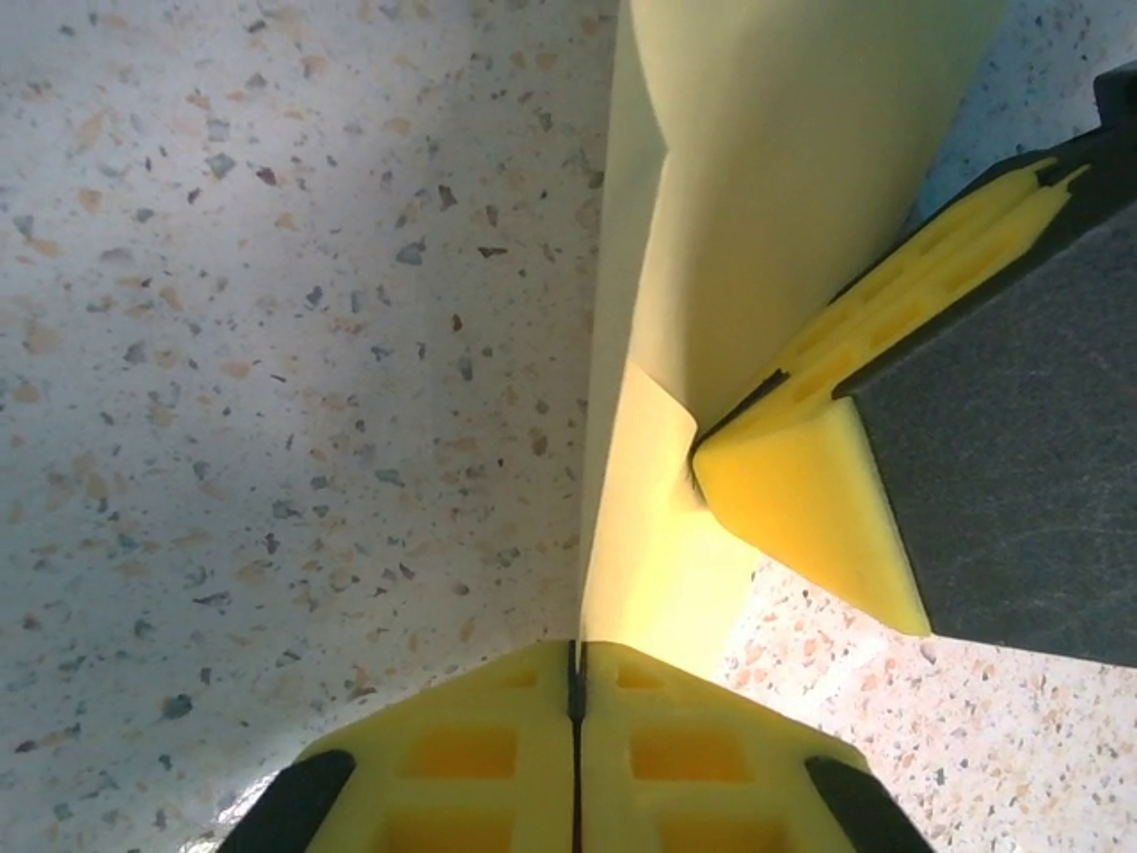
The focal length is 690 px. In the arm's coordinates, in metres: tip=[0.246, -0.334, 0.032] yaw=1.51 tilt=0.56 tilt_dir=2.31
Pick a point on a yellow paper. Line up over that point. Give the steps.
Yellow paper: at (775, 132)
Going straight down, the gripper lands at: (526, 626)
Gap right in the image ≈ 0.046 m
Gap up in the image ≈ 0.083 m
Image right, in the arm's axes = (cos(yaw), sin(yaw)) = (cos(1.51), sin(1.51)) = (0.061, 0.998)
Image up, in the arm's axes = (-sin(yaw), cos(yaw)) = (-0.998, 0.061)
Move = gap right × image right + gap up × image up = 0.046 × (0.061, 0.998) + 0.083 × (-0.998, 0.061) = (-0.080, 0.051) m
Goal = tip + move = (0.246, -0.334) + (-0.080, 0.051) = (0.166, -0.283) m
Distance to move = √((-0.080)² + 0.051²) = 0.095 m
Lined up already (within 0.02 m)? 0.095 ≥ 0.02, so no
